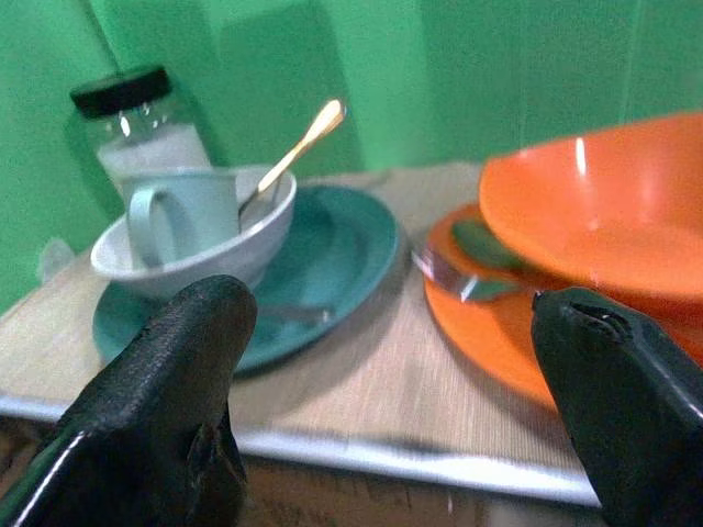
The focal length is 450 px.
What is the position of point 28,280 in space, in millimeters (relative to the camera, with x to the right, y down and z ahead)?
(-304, 16, 411)

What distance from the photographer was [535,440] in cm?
19.5

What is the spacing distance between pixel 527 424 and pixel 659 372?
0.152 metres

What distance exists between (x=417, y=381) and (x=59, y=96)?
0.444m

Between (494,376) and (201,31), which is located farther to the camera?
(201,31)

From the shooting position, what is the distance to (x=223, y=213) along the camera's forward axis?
0.989 ft

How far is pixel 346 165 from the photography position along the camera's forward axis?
48.4 cm

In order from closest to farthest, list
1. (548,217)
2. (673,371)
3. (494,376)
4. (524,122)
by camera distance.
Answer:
(673,371) → (494,376) → (548,217) → (524,122)

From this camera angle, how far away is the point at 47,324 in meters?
0.359

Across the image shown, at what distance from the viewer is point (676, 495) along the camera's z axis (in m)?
0.060

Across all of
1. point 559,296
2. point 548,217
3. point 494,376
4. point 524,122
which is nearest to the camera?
point 559,296

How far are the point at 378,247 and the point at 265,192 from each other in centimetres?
10.4

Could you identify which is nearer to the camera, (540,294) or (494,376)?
(540,294)

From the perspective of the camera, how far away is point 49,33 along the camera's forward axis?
0.428 m

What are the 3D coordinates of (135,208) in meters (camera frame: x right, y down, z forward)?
(-0.127, -0.032, 0.256)

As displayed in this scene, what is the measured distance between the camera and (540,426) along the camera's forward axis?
0.199 metres

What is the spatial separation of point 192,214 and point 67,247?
0.793 feet

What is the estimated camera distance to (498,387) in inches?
8.68

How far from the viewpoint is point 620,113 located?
15.27 inches

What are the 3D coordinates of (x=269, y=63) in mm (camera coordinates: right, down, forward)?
(-85, -197, 437)

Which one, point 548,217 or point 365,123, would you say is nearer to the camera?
point 548,217

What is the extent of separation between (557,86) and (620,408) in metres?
0.388

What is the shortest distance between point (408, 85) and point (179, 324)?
0.397m
